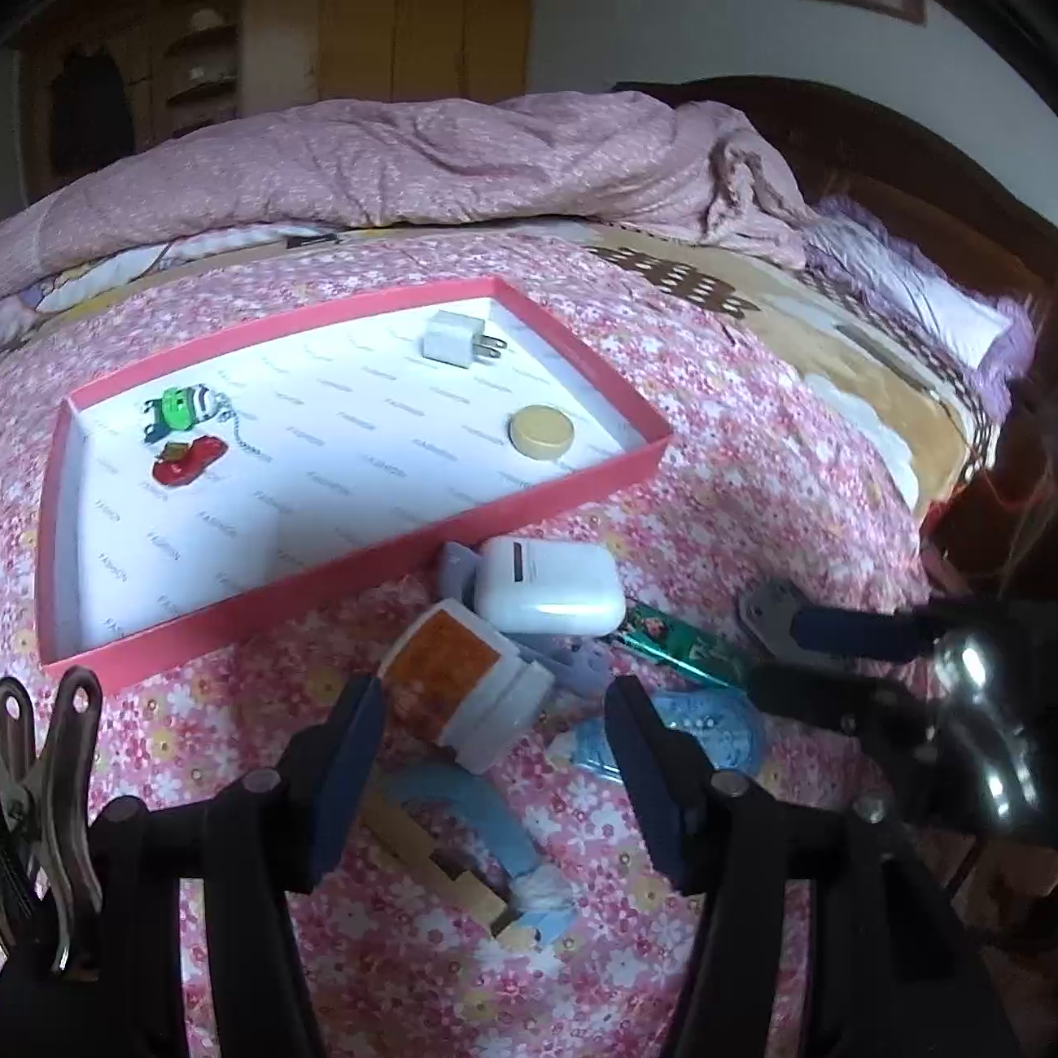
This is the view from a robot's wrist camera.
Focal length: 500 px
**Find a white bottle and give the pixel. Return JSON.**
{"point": [463, 684]}

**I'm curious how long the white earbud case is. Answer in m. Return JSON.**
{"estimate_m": 0.053}

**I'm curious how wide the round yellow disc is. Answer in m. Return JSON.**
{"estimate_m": 0.033}

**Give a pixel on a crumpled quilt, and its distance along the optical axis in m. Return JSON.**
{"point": [430, 163], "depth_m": 0.573}

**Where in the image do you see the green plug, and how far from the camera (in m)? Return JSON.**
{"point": null, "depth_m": null}

